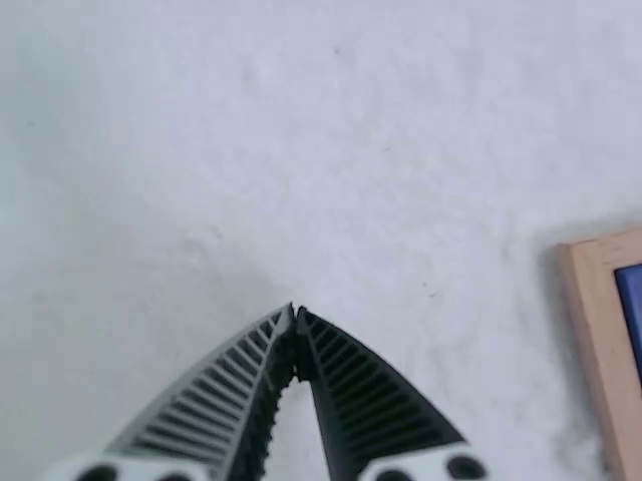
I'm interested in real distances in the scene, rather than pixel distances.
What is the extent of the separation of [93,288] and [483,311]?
0.113 meters

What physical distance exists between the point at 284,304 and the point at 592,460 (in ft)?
0.309

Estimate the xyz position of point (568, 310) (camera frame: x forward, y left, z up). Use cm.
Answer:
(12.5, -7.0, -2.0)

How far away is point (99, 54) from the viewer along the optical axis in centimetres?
13.3

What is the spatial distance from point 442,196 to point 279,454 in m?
0.089

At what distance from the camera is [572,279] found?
119mm

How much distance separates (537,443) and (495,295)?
4.4cm

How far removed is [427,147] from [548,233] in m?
0.040

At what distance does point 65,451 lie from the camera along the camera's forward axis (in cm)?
14.3

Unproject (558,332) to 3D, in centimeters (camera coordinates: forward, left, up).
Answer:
(12.5, -6.8, -2.7)

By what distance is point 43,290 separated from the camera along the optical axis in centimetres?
13.9

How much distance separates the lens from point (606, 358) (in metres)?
0.118

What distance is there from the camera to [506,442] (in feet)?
0.425

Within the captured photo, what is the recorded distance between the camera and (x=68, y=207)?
136 mm

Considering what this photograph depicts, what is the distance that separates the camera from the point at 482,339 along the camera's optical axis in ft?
0.418

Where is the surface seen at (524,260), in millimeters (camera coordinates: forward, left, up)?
(125, -58, -7)

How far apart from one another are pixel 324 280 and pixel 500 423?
64 mm

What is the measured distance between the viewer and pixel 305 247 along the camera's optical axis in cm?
13.0
